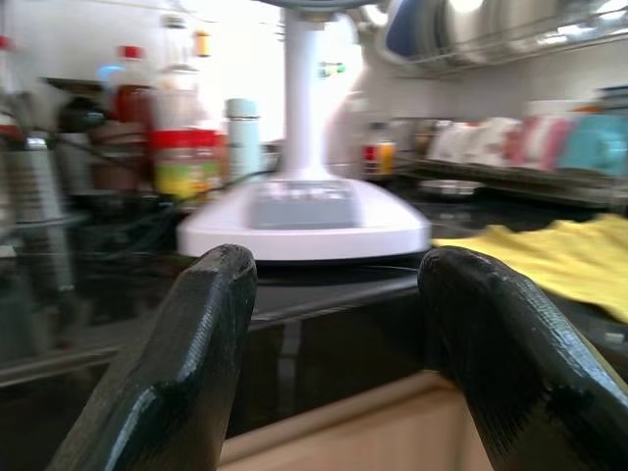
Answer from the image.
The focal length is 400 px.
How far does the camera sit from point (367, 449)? ~337 millimeters
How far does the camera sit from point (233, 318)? ~76 millimeters
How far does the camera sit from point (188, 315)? ~63 millimeters
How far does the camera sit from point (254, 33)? ~770 millimeters
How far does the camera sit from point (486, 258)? ~81 millimeters
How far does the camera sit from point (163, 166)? ~575 millimeters
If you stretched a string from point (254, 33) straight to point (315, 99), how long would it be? ~399 millimeters
